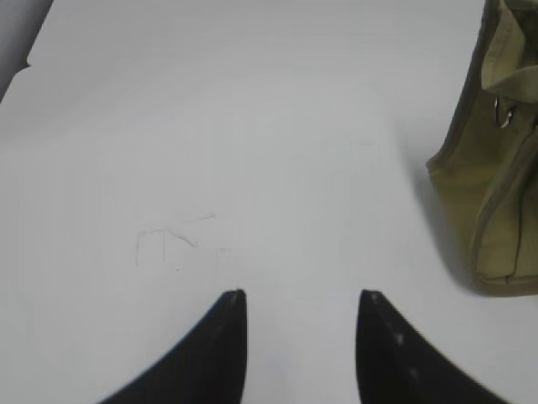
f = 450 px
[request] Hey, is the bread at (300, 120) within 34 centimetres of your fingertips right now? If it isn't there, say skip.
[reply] skip
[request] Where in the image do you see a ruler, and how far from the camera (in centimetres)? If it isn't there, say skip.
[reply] skip
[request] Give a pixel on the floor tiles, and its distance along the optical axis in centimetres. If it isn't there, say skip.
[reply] skip
